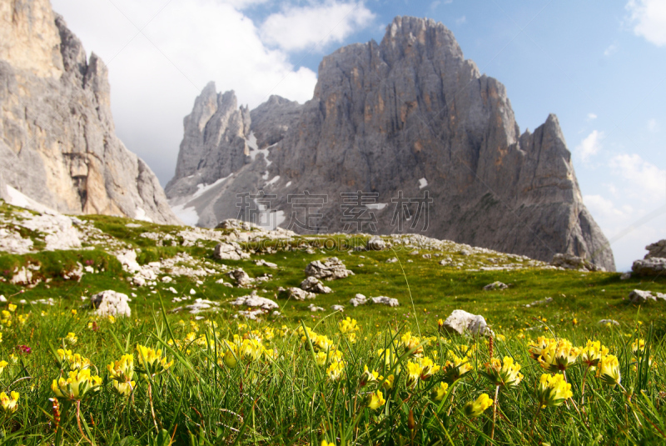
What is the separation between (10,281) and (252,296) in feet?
43.0

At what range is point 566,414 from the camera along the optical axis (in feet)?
5.14

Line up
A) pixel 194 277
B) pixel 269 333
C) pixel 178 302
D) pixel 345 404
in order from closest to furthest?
pixel 345 404 < pixel 269 333 < pixel 178 302 < pixel 194 277

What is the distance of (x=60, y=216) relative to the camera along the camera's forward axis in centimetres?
3400

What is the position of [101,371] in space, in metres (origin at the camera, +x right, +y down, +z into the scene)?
(-1.83, 1.17, 2.46)

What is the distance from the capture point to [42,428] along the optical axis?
5.25 ft

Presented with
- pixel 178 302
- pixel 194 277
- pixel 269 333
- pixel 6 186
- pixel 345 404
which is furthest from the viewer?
pixel 6 186

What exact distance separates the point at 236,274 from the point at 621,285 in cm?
3515

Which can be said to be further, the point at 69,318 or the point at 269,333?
the point at 69,318

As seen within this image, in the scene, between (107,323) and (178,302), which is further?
(178,302)

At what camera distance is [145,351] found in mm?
1612

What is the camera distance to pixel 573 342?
3283 millimetres

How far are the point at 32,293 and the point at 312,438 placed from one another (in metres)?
21.6

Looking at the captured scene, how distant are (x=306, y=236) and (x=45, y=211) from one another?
44.6 metres

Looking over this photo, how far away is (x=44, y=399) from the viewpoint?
5.90 feet

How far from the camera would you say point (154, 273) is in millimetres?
26438

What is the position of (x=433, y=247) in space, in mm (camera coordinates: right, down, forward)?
(24222, 5829, 75438)

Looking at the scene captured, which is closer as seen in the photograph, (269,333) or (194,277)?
(269,333)

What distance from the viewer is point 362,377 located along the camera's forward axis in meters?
1.56

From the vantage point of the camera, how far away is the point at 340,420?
1442mm

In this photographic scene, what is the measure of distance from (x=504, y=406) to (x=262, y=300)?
19.7 metres

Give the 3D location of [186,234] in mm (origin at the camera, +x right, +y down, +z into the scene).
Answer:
(-23692, 1879, 50375)

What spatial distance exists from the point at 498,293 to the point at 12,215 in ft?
157
